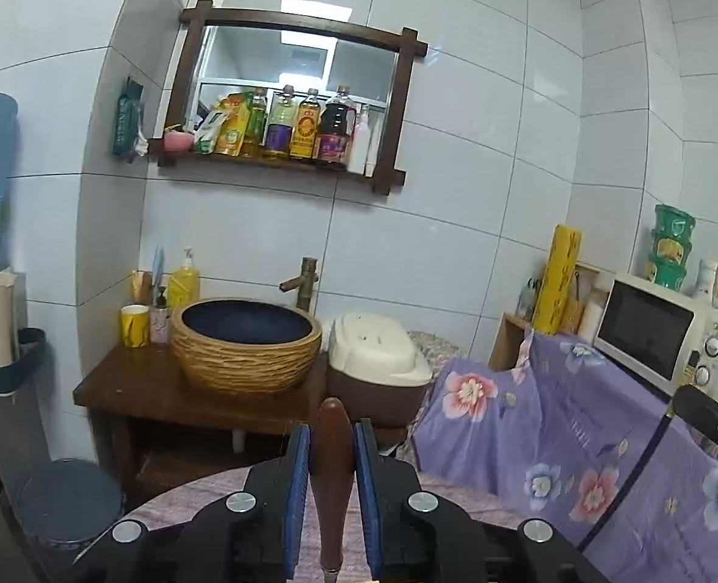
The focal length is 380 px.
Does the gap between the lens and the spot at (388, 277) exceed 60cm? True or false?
true
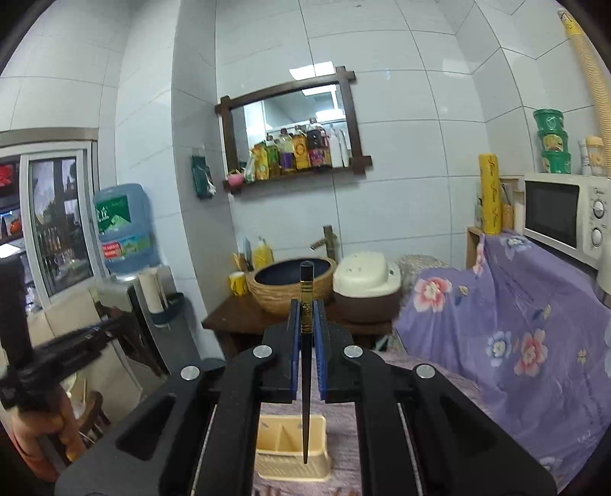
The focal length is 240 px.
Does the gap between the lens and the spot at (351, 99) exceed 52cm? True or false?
true
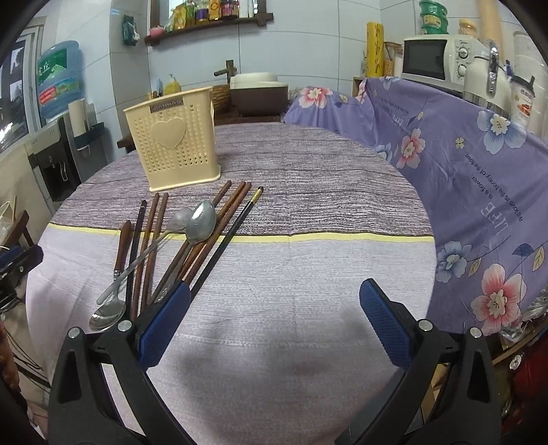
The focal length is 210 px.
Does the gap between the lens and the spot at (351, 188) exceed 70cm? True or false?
false
